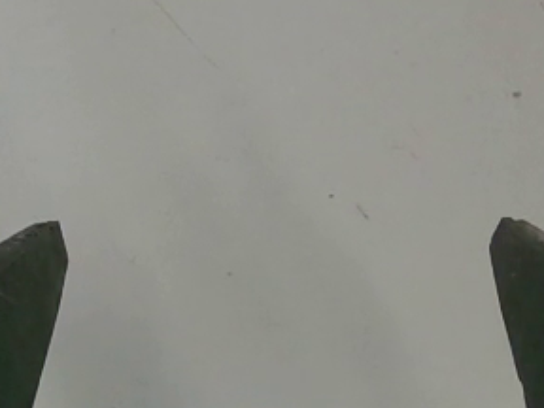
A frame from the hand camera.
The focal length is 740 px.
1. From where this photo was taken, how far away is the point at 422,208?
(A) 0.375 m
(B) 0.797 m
(A)
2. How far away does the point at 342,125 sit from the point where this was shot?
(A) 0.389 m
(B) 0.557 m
(A)
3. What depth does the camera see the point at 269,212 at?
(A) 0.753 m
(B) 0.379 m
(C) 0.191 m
(B)
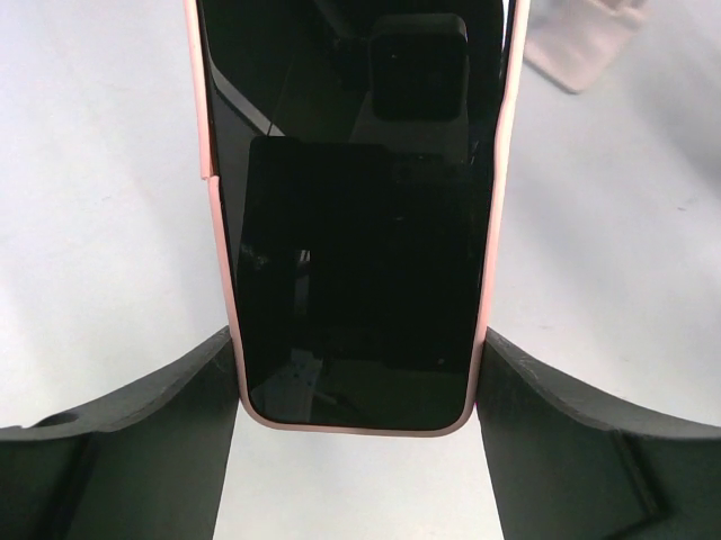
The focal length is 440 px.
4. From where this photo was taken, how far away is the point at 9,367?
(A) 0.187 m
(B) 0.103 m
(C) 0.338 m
(C)
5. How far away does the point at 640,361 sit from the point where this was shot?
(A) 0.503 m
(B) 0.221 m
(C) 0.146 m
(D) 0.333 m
(D)
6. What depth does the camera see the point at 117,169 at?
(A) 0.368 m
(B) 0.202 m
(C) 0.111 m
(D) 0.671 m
(A)
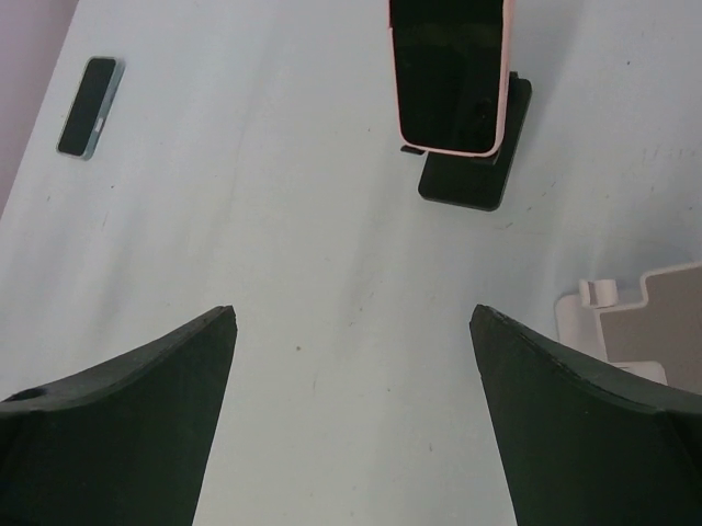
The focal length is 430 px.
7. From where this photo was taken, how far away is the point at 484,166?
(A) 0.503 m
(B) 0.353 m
(B)
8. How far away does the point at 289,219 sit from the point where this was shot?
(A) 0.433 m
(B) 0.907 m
(A)
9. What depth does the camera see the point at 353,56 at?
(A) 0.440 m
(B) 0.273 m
(A)
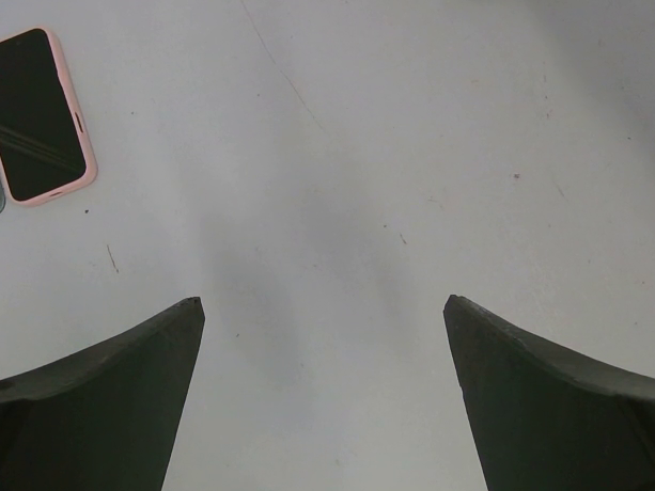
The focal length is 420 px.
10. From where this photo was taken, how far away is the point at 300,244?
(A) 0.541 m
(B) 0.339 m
(B)
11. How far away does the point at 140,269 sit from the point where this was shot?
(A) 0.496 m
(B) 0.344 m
(B)
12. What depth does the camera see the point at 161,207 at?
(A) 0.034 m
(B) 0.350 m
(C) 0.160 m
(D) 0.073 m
(B)
